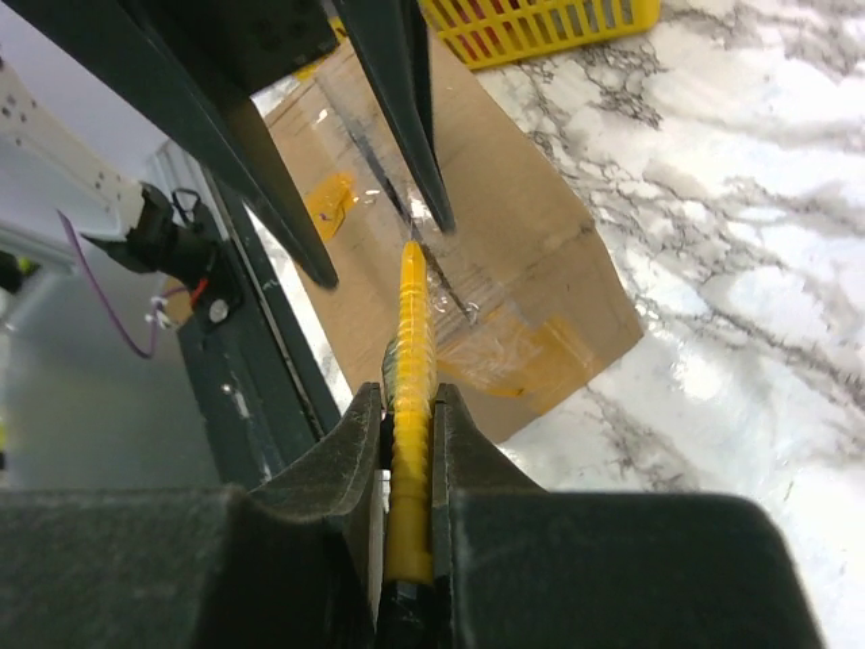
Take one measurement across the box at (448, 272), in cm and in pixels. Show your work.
Physical size: about 29.7 cm
Edge pixels: (302, 85), (552, 406)
Apparent size = sqrt((552 - 302)^2 + (406 - 85)^2) = 407 px
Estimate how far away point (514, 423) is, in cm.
39.6
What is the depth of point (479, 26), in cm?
47.9
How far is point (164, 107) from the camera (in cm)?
13.4
